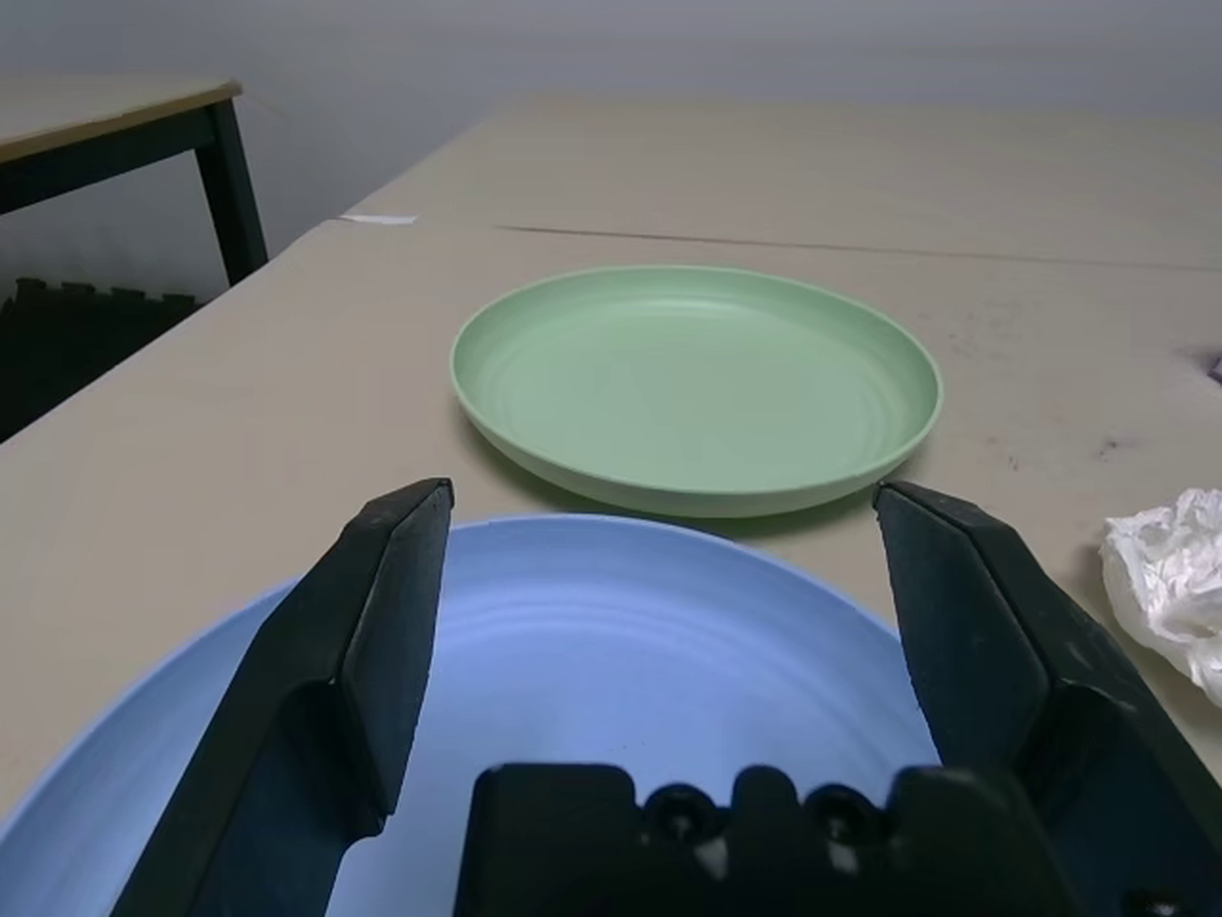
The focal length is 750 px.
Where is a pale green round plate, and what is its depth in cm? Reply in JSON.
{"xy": [655, 390], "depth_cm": 31.5}
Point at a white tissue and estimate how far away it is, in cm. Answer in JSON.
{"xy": [1159, 553], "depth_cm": 20.9}
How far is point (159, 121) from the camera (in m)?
0.939
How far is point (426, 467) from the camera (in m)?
0.277
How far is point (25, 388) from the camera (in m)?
1.456
